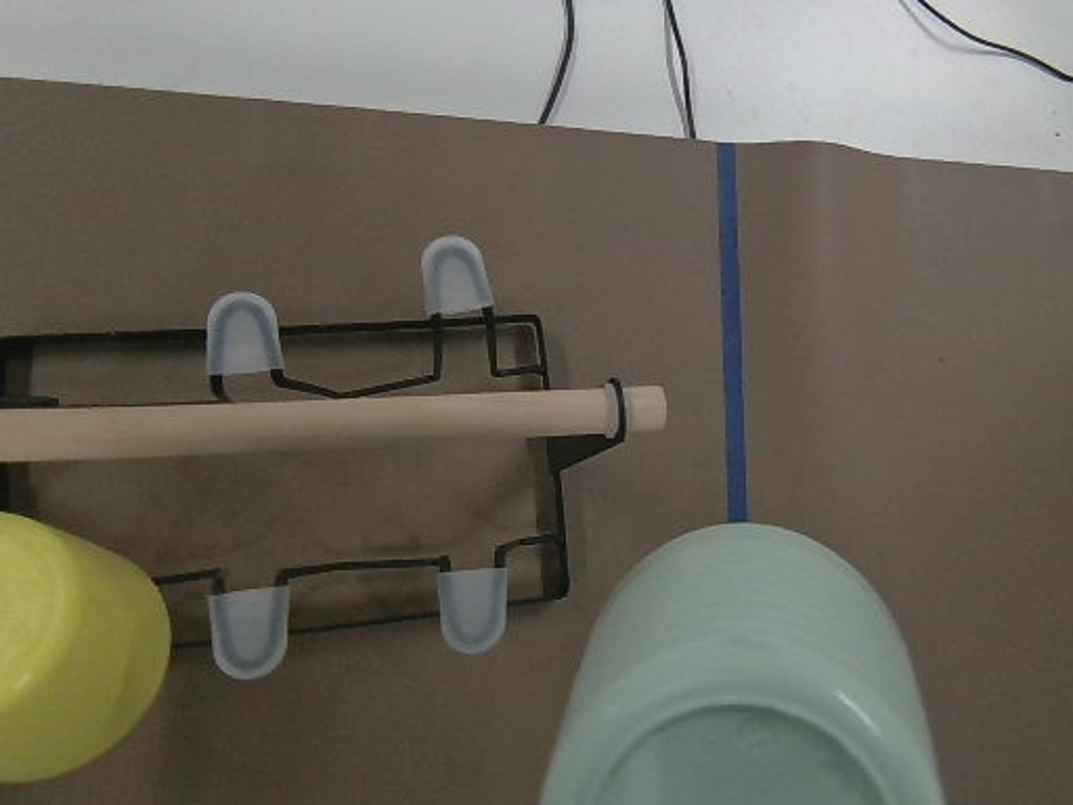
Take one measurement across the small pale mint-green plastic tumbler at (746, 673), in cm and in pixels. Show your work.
Real size: about 5.1 cm
Endpoints: (579, 673), (912, 673)
Apparent size = 912 - 579 = 333 px
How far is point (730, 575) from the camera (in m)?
0.157
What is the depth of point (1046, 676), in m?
0.507
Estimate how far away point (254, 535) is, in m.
0.423
